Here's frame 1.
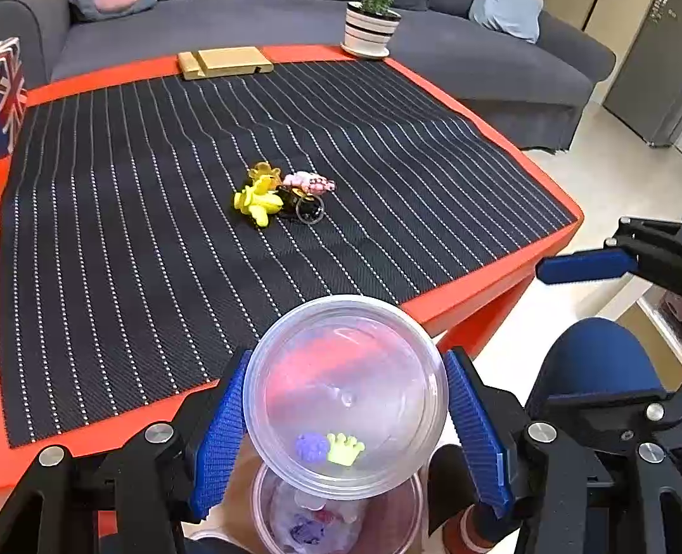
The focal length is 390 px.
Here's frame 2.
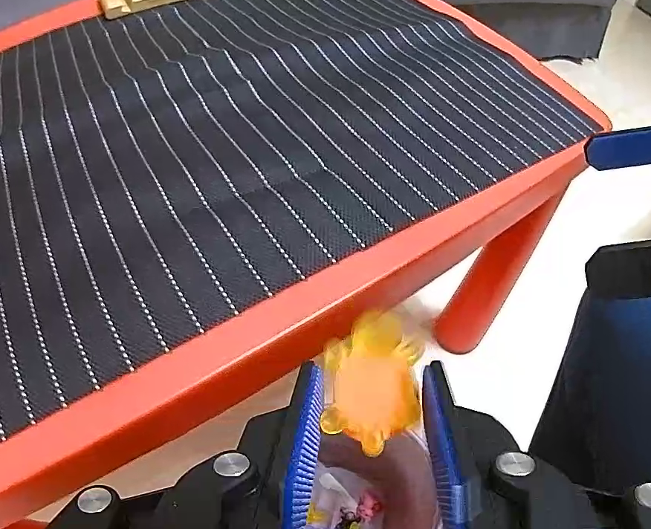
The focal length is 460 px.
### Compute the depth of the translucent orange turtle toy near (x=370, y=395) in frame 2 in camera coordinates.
11.4cm

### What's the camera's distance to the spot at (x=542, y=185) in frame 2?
31.5cm

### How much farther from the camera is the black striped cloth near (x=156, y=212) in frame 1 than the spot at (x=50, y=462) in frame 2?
11.6cm

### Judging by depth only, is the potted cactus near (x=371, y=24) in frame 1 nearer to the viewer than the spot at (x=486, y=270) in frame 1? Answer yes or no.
no

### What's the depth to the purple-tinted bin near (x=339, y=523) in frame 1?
53.0cm

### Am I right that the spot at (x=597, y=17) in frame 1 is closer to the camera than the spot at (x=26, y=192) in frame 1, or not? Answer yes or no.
no

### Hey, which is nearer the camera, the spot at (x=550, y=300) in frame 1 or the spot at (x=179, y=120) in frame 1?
the spot at (x=179, y=120) in frame 1

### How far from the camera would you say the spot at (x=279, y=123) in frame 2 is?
31.4cm

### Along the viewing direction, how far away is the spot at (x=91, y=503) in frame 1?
5.9cm

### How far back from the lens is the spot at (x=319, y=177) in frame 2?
28.5cm

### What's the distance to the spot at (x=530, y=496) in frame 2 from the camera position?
6.4cm

